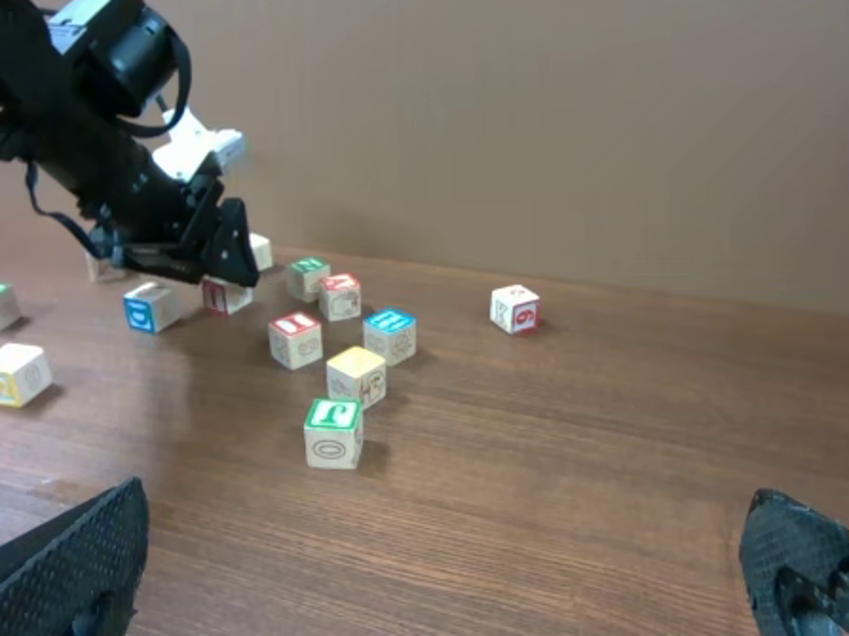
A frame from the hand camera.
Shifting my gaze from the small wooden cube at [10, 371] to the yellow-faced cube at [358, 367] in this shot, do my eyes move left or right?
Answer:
right
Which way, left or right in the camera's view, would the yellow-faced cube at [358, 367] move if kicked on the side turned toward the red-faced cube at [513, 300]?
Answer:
left
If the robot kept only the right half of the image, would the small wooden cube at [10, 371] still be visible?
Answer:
no
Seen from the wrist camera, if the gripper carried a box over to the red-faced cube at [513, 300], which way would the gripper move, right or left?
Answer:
right
